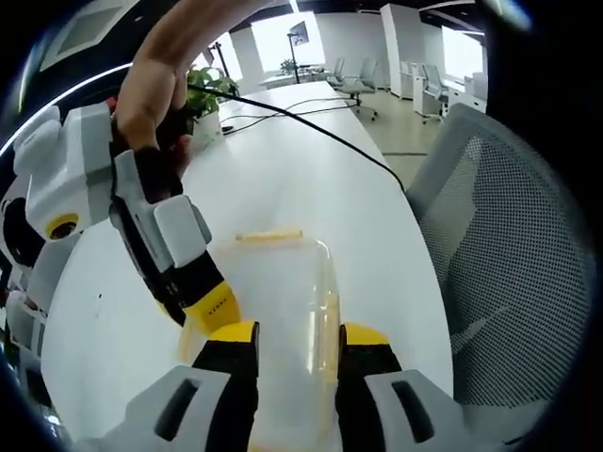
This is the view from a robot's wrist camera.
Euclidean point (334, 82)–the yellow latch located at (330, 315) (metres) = 3.167
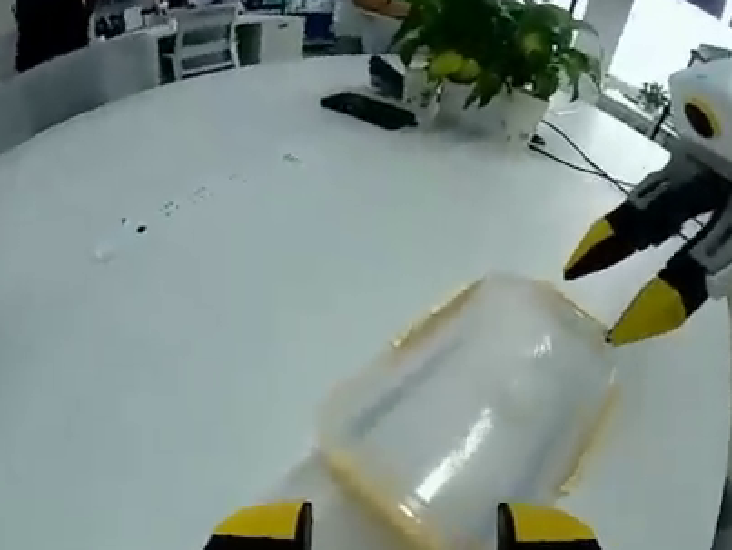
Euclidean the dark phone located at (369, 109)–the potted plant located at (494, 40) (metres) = 0.245
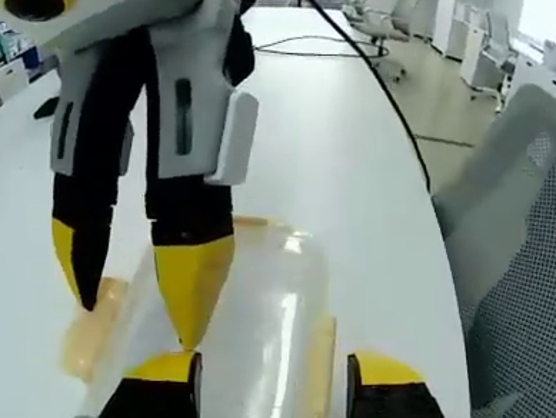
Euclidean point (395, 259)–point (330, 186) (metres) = 0.107
